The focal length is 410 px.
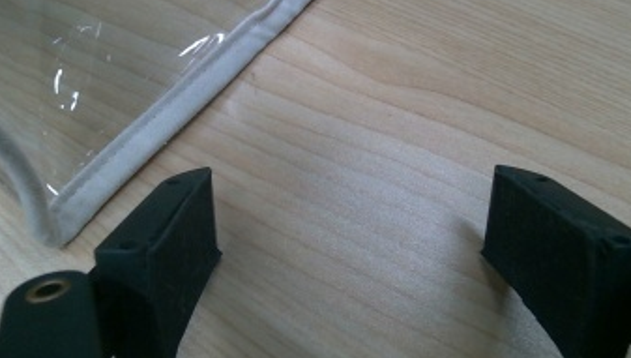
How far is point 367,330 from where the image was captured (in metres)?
0.11

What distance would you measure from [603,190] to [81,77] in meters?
0.17

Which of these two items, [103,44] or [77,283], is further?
[103,44]

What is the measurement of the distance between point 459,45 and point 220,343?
0.13 m

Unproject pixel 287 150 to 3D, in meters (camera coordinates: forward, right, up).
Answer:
(0.130, -0.009, 0.009)

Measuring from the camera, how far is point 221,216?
0.12 m

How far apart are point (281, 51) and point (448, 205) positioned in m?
0.08

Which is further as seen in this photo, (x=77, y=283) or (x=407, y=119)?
(x=407, y=119)

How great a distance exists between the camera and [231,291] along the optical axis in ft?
0.37

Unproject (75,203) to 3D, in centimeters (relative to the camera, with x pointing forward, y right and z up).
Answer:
(12.2, -7.2, -0.7)

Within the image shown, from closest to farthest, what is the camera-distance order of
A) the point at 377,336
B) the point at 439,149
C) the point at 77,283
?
the point at 77,283, the point at 377,336, the point at 439,149

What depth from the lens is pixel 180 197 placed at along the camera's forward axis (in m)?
0.08

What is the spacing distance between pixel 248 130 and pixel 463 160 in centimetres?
7.0

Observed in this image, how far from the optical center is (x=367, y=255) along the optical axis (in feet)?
0.38

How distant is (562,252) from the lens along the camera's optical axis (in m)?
0.07

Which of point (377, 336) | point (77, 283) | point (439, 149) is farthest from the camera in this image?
point (439, 149)

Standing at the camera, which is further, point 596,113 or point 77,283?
point 596,113

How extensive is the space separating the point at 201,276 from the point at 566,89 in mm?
130

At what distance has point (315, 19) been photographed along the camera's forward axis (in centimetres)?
15.3

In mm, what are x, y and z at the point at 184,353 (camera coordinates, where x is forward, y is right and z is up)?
(107, -34, -45)

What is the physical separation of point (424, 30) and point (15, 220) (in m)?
0.15

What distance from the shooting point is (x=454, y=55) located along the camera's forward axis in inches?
5.66

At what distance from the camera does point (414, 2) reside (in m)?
0.15
